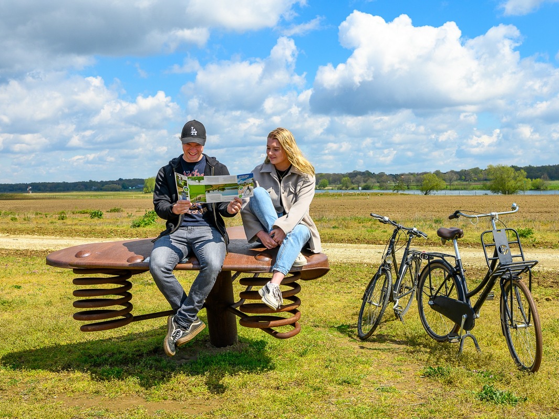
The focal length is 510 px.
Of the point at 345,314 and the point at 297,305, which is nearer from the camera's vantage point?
the point at 297,305

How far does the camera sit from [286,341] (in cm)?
609

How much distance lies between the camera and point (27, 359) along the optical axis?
5.50m

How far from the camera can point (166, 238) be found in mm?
4894

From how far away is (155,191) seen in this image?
4.98 m

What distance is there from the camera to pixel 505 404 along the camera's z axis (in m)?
4.15

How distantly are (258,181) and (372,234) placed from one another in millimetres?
15536

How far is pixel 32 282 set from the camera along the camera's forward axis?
10.2 metres

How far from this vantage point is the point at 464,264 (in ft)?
41.2

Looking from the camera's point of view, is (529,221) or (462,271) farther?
(529,221)

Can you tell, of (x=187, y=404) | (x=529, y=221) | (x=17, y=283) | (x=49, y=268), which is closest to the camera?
(x=187, y=404)

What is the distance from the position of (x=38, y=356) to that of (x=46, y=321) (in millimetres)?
1446

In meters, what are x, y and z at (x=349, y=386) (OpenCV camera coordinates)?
(0.64, 1.62, 4.65)

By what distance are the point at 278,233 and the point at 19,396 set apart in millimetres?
2687

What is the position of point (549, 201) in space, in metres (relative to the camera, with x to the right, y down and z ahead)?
(34.17, -0.96, 64.33)

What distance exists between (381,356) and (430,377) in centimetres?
77

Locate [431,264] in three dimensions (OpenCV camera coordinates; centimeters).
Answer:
(178, 64, 597)

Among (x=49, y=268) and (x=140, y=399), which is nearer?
(x=140, y=399)

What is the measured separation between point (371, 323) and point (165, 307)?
10.9 feet

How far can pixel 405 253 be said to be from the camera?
615cm

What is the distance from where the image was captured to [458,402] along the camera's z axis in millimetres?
4237

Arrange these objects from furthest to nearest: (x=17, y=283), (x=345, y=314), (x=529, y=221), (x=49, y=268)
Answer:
(x=529, y=221), (x=49, y=268), (x=17, y=283), (x=345, y=314)

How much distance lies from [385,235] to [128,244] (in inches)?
614
